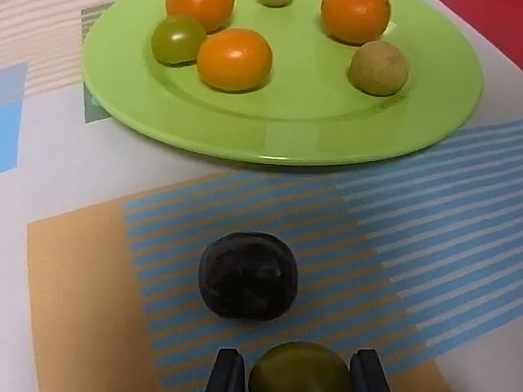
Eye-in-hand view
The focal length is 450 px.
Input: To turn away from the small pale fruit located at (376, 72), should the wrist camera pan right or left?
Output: left
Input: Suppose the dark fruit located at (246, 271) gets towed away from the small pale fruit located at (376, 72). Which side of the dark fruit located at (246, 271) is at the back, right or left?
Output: right
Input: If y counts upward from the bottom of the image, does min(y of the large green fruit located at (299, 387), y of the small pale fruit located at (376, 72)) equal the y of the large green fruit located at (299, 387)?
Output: yes
